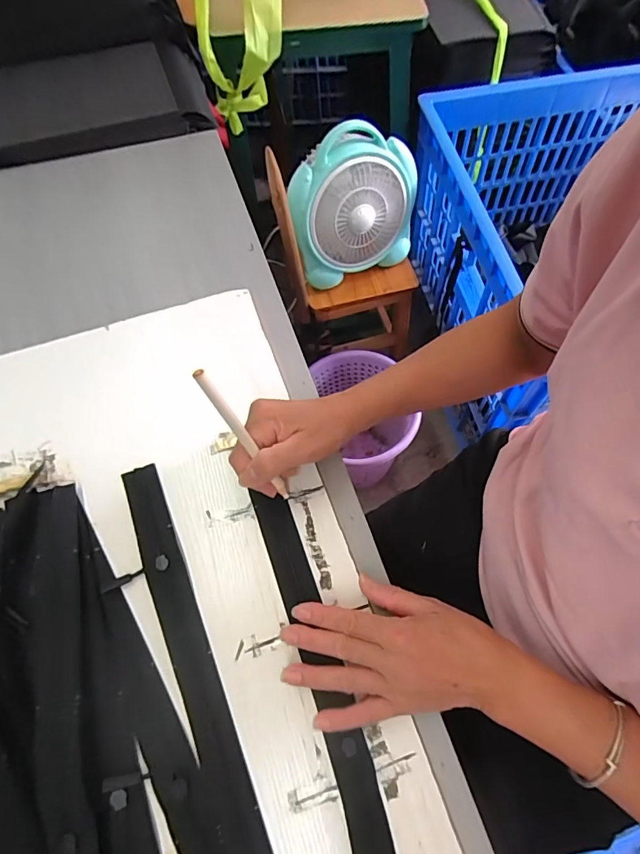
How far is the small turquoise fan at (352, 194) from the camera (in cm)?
81.3
